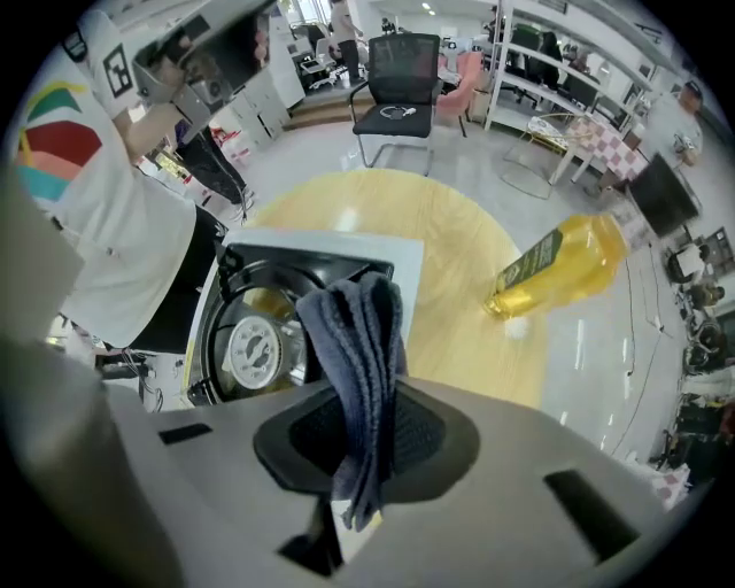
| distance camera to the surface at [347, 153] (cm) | 143.4 |
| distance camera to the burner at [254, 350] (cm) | 14.9 |
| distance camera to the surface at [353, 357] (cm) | 8.3 |
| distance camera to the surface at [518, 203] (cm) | 99.0 |
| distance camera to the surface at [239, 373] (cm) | 13.4 |
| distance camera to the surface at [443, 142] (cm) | 129.4 |
